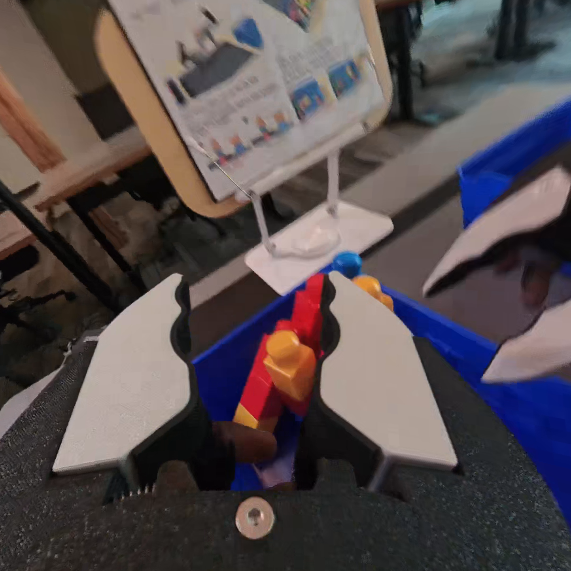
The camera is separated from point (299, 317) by 31 centimetres.
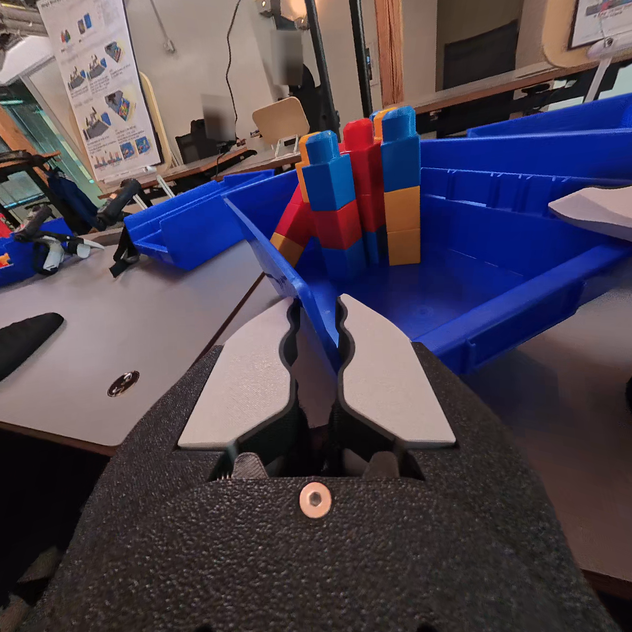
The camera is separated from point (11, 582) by 36 centimetres.
